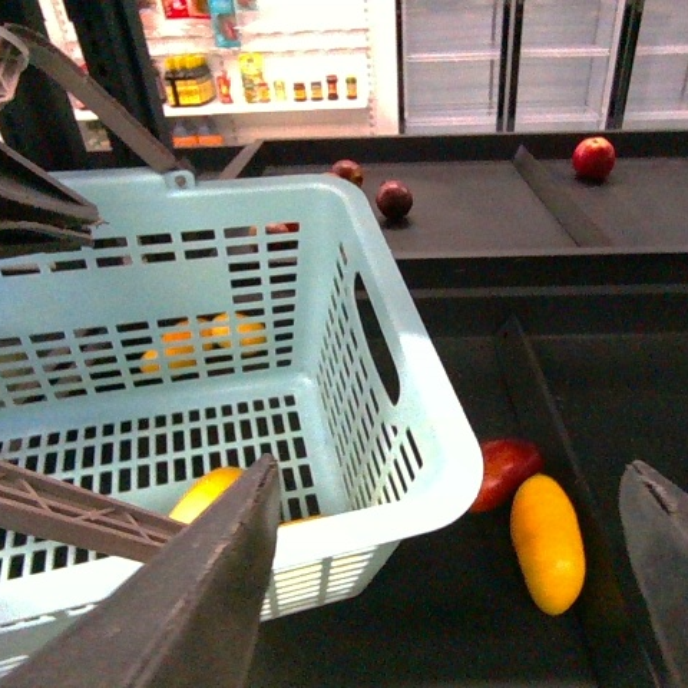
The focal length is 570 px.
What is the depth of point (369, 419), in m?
0.38
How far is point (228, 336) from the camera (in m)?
0.48
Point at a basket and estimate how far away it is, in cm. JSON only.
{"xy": [66, 394], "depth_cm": 48.0}
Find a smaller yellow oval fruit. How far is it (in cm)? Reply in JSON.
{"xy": [543, 519], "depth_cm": 50.3}
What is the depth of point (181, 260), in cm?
42.2
